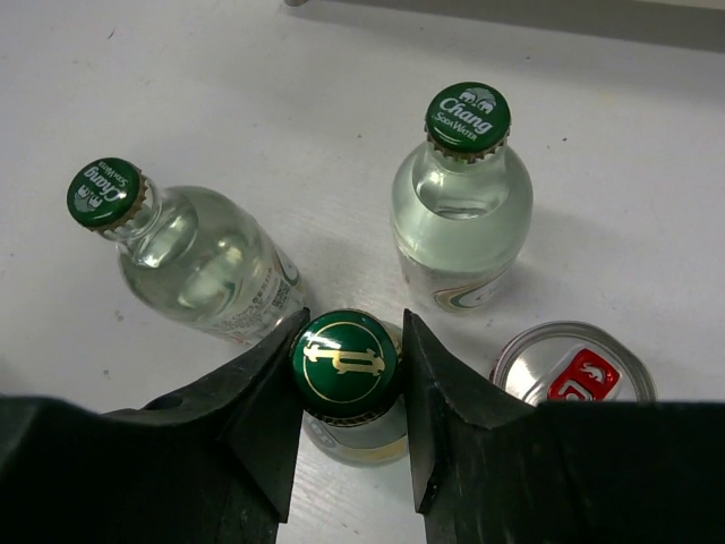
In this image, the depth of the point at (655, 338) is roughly 26.8 cm.
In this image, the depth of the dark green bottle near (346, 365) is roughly 11.3 cm.
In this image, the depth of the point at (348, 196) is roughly 32.8 cm.
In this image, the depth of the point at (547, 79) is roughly 33.6 cm.
